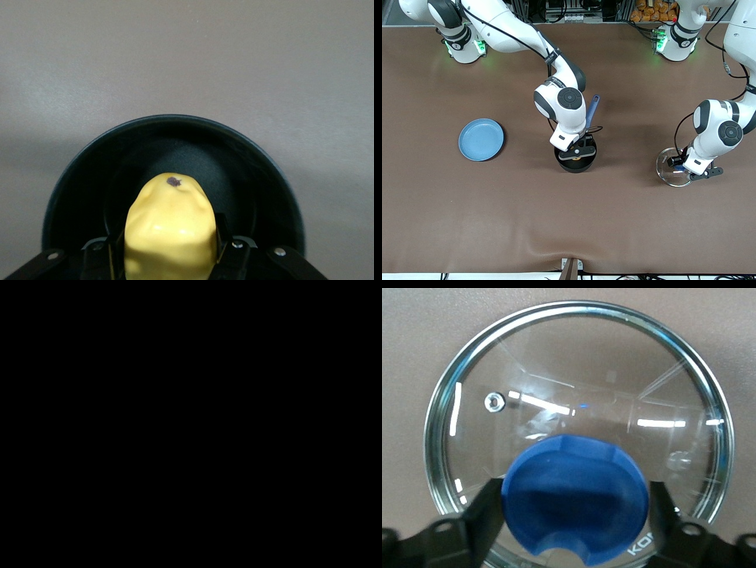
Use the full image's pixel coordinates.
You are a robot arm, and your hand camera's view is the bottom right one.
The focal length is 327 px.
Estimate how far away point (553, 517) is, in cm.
13.7
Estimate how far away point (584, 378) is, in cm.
18.1
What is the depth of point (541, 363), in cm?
18.1
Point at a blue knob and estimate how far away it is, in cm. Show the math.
Location: (576, 496)
Endpoints: (502, 484), (646, 514)
Size in the image = √((646 − 502)² + (514 − 484)²) = 147 px
Actual size ≈ 6.0 cm
Distance from the camera = focal length × actual size ÷ size in the image = 327 × 6.0 ÷ 147 = 13.3 cm
